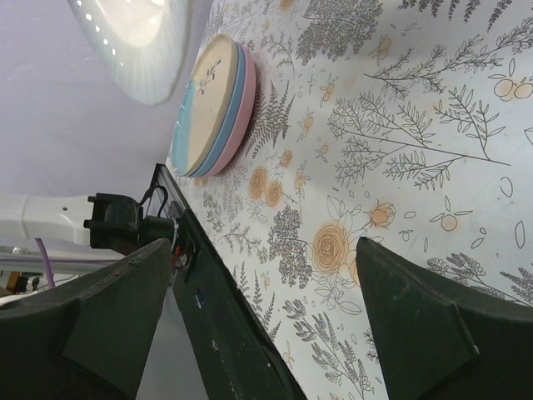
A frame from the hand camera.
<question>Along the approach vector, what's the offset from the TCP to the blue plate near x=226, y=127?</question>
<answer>23.9 cm</answer>
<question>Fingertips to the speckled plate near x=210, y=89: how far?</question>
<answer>35.7 cm</answer>
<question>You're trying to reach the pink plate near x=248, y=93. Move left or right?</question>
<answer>left</answer>
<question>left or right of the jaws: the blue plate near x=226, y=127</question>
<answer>left</answer>
